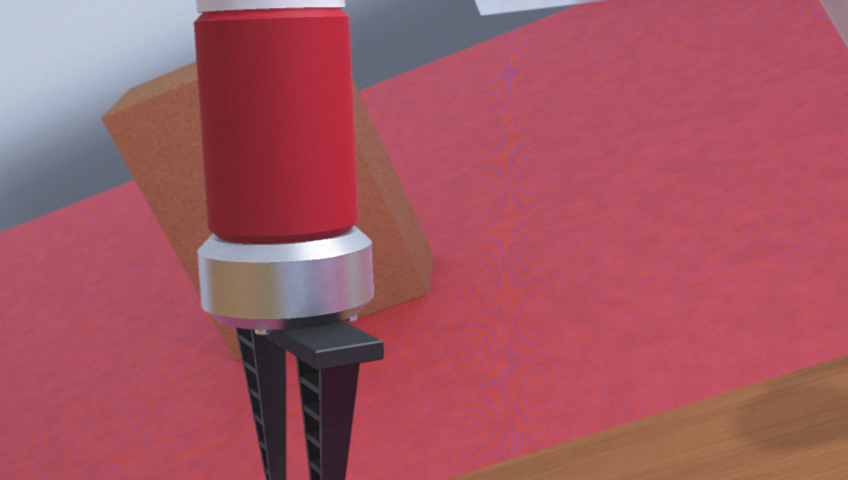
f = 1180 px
How far back from the lens is the surface at (395, 89)? Use a full sentence.
As far as I can tell, the surface at (395, 89) is 5.0 metres from the camera.
How far back from the lens is the surface at (182, 290)? Use a full sentence.
As far as I can tell, the surface at (182, 290) is 3.9 metres from the camera.
How far back from the lens is the surface at (610, 228)? Use a full sentence.
As far as I can tell, the surface at (610, 228) is 3.0 metres from the camera.
